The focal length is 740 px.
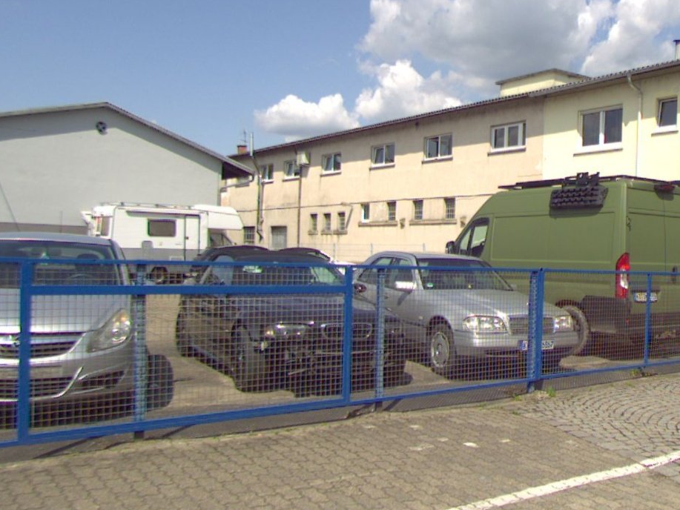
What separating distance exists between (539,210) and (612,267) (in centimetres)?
315

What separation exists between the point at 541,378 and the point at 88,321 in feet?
14.7

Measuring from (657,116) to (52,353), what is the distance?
20.5 m

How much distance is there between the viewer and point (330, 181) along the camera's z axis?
3868 cm

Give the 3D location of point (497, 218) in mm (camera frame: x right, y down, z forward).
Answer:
(2610, -590, 11935)

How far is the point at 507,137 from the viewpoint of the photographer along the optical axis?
27.8m

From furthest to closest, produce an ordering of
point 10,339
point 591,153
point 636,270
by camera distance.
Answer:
point 591,153 > point 636,270 > point 10,339

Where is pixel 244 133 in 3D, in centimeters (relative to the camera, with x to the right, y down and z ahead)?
(-724, -915, 5990)

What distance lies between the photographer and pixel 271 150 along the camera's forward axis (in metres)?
44.4

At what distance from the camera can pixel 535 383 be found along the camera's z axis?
7979 mm

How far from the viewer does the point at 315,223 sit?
4017 cm

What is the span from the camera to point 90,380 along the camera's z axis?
5945mm

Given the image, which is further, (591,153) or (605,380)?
(591,153)

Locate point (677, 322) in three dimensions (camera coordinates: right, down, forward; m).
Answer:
(4.27, 0.82, 8.80)

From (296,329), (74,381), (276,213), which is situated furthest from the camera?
(276,213)

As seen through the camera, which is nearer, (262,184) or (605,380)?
(605,380)

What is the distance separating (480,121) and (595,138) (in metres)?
5.53

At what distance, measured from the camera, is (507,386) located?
7.73 metres

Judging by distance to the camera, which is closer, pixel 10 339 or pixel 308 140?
pixel 10 339

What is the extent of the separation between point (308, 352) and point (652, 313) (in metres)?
4.32

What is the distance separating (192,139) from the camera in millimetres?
35361

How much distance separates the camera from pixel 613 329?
9.83 metres

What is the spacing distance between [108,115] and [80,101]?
1.29 meters
